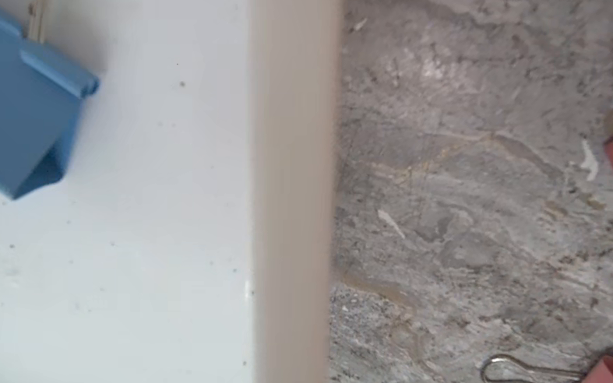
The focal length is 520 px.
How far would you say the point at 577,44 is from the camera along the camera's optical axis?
0.116m

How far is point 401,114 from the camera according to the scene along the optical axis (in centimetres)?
13.5

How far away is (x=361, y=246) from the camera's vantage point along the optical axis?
0.169 m

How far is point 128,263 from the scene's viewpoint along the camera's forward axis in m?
0.148

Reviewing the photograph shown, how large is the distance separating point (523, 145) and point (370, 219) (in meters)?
0.048

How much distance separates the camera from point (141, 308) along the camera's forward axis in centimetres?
15.6

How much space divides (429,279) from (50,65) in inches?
4.98

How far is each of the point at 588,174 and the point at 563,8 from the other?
0.147 feet

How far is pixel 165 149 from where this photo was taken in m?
0.133

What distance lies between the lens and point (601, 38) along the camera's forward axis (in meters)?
0.114

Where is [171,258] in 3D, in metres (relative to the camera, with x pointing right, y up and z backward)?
(-0.040, -0.018, -0.151)

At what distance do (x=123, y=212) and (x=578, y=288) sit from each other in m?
0.139

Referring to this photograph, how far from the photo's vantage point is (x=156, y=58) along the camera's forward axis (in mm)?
119

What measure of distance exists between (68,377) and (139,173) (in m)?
0.081

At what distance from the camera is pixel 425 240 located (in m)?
0.163

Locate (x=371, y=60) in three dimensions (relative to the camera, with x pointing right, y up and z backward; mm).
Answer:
(15, 29, -126)

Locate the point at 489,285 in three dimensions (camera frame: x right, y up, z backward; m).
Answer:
(0.059, -0.029, -0.172)
